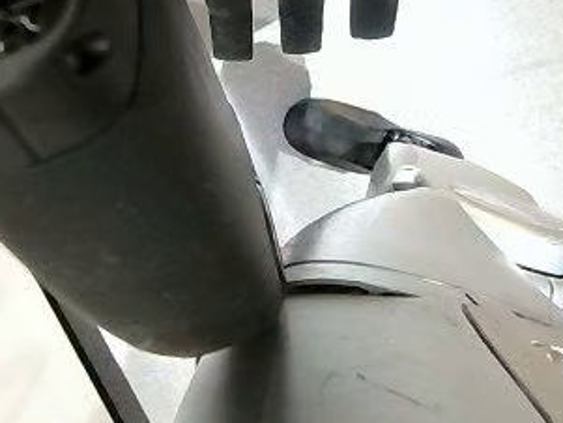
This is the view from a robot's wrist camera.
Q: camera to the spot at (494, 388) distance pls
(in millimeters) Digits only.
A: 85
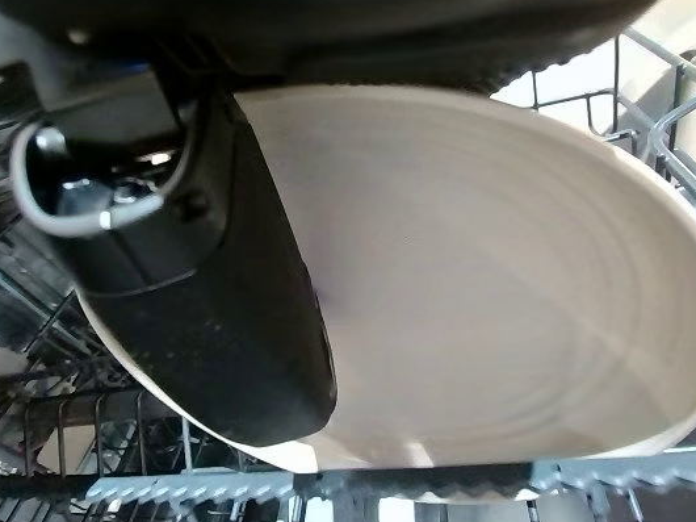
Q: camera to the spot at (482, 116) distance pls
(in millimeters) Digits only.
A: 77
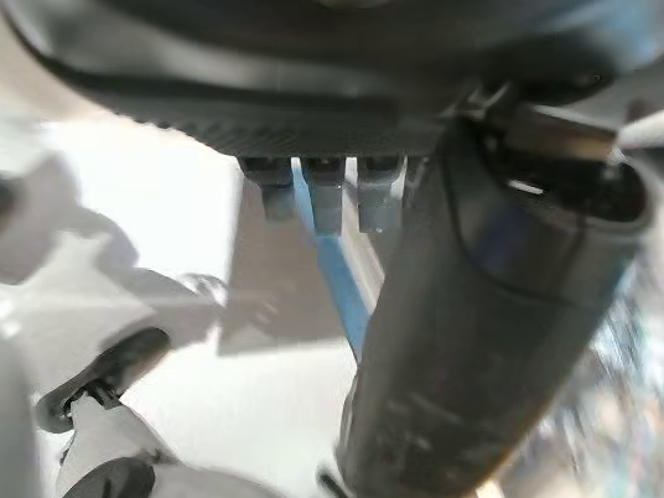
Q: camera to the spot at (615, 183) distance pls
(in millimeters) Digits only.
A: 39
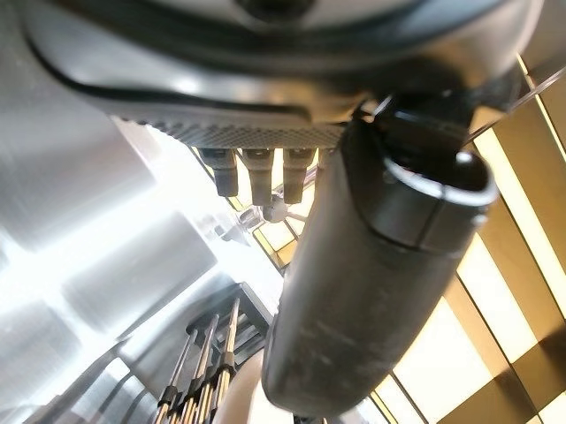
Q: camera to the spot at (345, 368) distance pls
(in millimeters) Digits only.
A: 63
